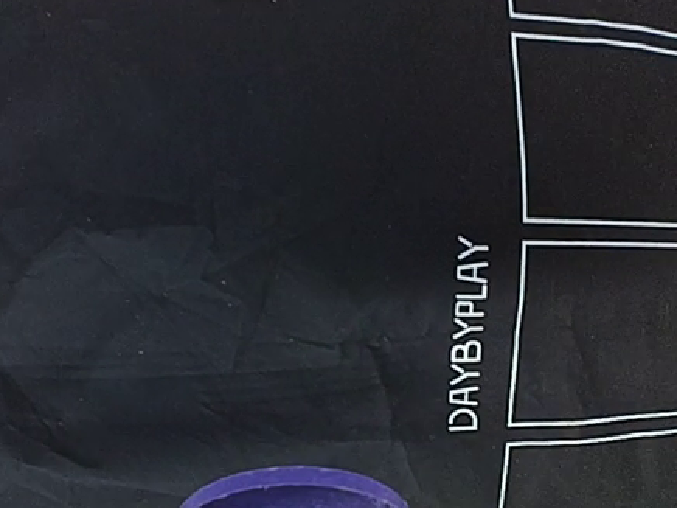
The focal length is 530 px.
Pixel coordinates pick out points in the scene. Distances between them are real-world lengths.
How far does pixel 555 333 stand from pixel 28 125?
0.224 metres

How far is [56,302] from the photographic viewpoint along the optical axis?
19.3cm

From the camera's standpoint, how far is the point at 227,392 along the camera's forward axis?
19.2cm

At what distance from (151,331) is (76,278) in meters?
0.038

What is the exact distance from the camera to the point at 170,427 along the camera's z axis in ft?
0.634

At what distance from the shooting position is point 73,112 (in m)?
0.188

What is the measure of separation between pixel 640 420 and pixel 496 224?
0.334 feet

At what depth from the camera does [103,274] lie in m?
0.191

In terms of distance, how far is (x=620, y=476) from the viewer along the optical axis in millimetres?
186

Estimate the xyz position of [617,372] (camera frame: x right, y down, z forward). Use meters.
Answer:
(0.109, 0.044, 0.184)

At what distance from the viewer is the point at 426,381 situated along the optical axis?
7.40 inches

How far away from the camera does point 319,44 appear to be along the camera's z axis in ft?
0.597

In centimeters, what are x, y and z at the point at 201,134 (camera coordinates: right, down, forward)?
(-5.0, -4.4, 18.6)

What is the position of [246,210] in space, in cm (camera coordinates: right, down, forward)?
(-3.3, -1.6, 18.7)

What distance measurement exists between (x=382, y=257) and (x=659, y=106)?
12.6 centimetres

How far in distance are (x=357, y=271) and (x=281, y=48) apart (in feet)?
0.279

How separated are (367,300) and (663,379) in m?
0.127

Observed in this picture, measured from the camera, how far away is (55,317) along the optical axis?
0.193 metres
